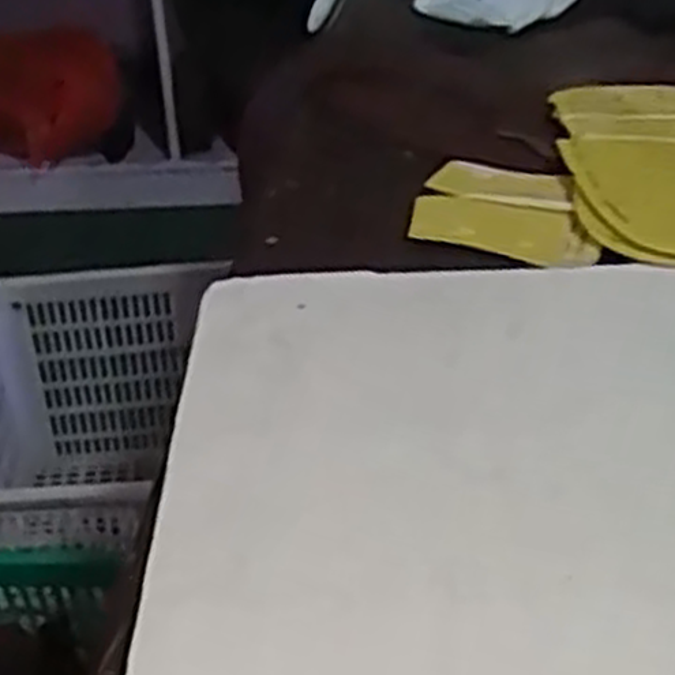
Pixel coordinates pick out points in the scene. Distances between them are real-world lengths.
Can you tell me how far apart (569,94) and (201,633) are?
404 mm

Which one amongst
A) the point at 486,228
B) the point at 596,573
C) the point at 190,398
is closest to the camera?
the point at 596,573

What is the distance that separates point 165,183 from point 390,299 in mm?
1858

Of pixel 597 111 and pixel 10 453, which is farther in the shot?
pixel 10 453

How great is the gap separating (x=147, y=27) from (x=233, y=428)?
189.7 centimetres

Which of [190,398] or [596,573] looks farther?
[190,398]

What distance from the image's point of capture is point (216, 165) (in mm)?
2199

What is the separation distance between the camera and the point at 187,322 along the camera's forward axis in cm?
142.2

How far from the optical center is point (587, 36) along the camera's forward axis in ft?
2.481

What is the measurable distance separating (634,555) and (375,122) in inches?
14.32

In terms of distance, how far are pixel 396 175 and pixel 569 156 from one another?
10.1 cm

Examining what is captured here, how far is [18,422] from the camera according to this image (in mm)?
1442

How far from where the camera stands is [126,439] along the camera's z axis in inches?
60.69

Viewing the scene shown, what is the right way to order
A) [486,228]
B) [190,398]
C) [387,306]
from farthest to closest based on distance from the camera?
[486,228] > [387,306] > [190,398]

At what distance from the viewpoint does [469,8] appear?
819mm

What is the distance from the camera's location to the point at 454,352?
43.1 cm

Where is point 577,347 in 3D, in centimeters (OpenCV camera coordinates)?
(9.2, 0.4, 43.4)

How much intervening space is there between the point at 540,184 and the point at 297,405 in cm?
19.8

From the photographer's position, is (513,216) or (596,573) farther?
(513,216)

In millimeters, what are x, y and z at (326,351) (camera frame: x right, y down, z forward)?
(-5, 5, 435)

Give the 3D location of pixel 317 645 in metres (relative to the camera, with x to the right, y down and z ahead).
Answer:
(-0.006, 0.090, 0.317)

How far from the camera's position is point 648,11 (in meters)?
0.790

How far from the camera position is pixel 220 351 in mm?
440
